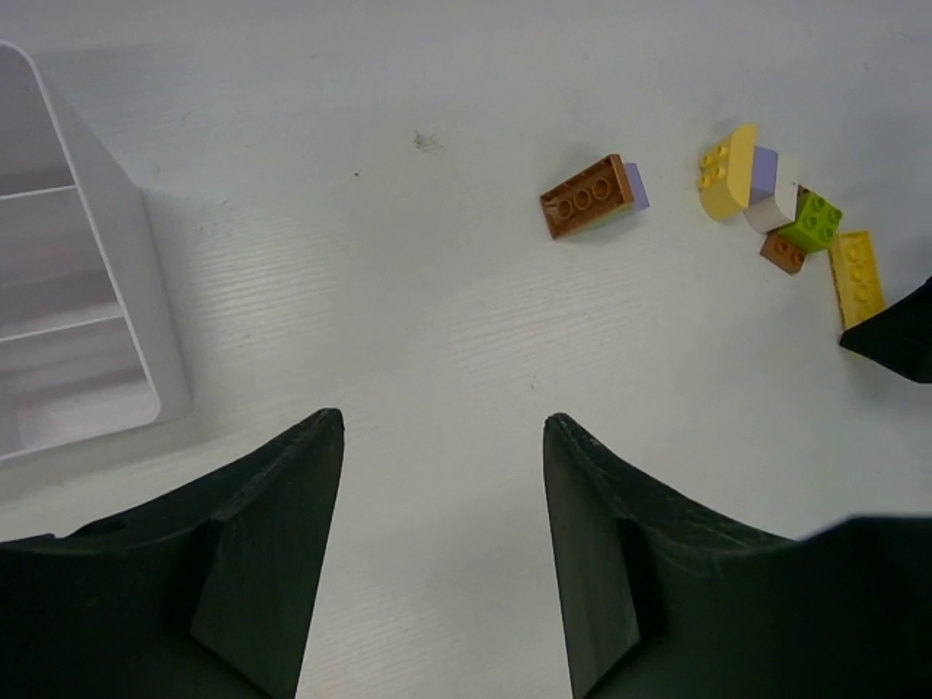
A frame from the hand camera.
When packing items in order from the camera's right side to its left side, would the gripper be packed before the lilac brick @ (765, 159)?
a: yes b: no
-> b
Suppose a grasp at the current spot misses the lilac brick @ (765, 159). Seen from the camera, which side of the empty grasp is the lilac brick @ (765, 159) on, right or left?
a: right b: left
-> a
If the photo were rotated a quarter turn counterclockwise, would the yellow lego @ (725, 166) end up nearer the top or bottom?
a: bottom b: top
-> b
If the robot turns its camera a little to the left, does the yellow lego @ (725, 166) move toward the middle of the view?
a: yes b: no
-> b
